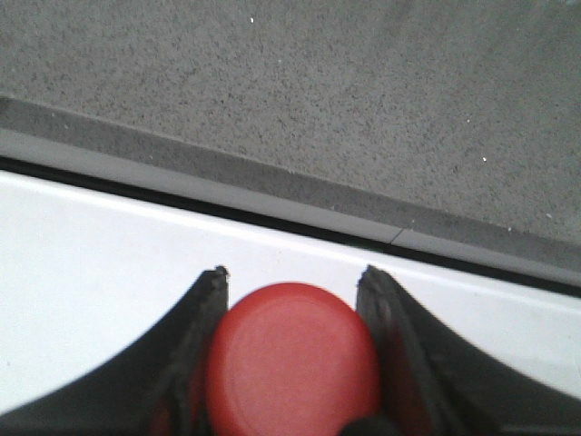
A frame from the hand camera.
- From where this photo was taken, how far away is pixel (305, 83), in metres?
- The depth is 0.46 metres.
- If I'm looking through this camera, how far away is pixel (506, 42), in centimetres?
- I'd estimate 69 centimetres.
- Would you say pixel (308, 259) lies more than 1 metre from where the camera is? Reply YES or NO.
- NO.
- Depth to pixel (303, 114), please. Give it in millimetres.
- The depth is 432 millimetres.
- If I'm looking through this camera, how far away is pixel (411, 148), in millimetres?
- Roughly 452 millimetres.
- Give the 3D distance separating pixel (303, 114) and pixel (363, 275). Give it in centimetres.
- Around 33 centimetres.
